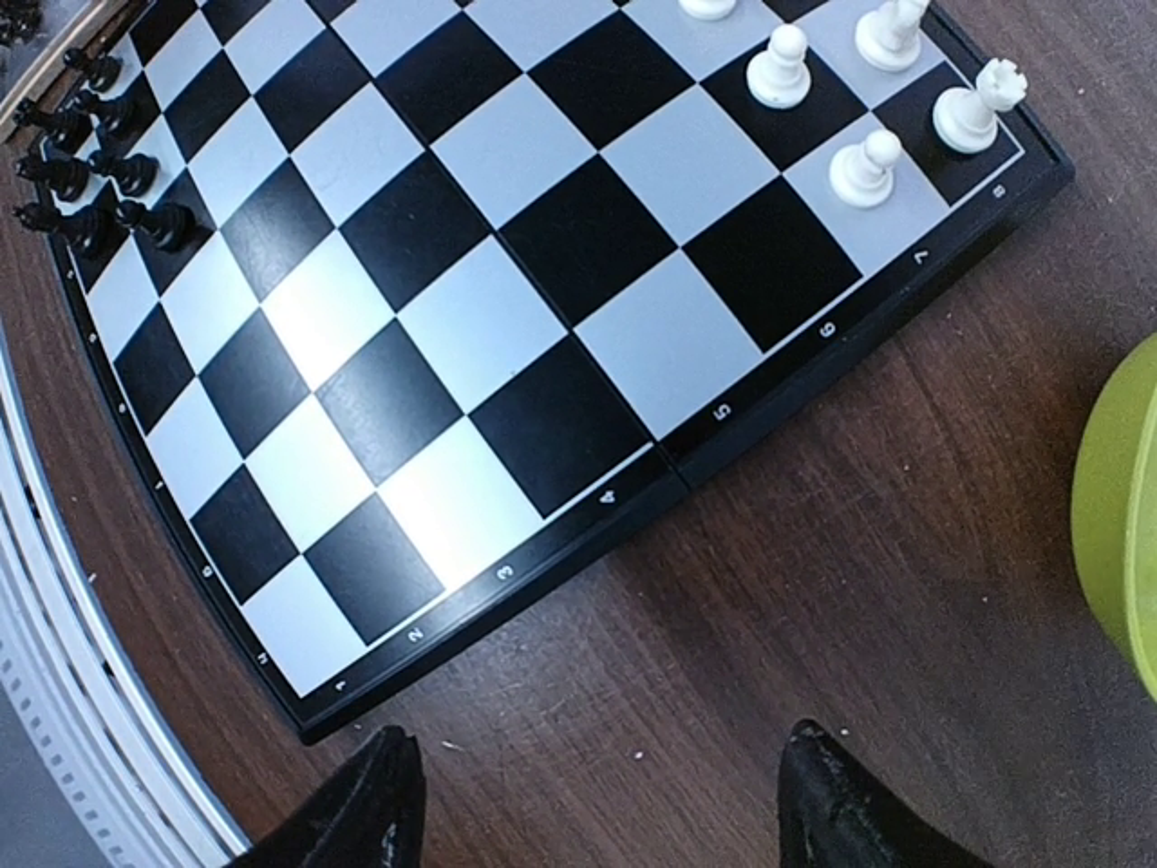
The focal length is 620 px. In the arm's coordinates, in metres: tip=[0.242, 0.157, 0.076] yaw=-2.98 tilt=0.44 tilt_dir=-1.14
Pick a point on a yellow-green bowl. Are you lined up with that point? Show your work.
Yellow-green bowl: at (1114, 483)
Where the gripper would land: (628, 633)
Error right in the image: about 0.113 m
Error up in the image: about 0.040 m
Image right, in the arm's axes = (cos(yaw), sin(yaw)) = (cos(-2.98), sin(-2.98)) = (-0.987, -0.161)
Image up, in the arm's axes = (-sin(yaw), cos(yaw)) = (0.161, -0.987)
Move = error right * image right + error up * image up = 0.113 * (-0.987, -0.161) + 0.040 * (0.161, -0.987) = (-0.105, -0.058) m
New position = tip + move = (0.242, 0.157) + (-0.105, -0.058) = (0.137, 0.099) m
Distance to move = sqrt((-0.105)^2 + (-0.058)^2) = 0.120 m
Lined up (within 0.02 m)? 0.120 >= 0.02, so no
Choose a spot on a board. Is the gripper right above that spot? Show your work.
Board: at (512, 272)
Where the gripper would land: (628, 633)
Error right in the image: about -0.024 m
Error up in the image: about 0.093 m
Image right, in the arm's axes = (cos(yaw), sin(yaw)) = (cos(-2.98), sin(-2.98)) = (-0.987, -0.161)
Image up, in the arm's axes = (-sin(yaw), cos(yaw)) = (0.161, -0.987)
Move = error right * image right + error up * image up = -0.024 * (-0.987, -0.161) + 0.093 * (0.161, -0.987) = (0.039, -0.088) m
New position = tip + move = (0.242, 0.157) + (0.039, -0.088) = (0.281, 0.069) m
Distance to move = sqrt(0.039^2 + (-0.088)^2) = 0.096 m
Lined up (within 0.02 m)? 0.096 >= 0.02, so no
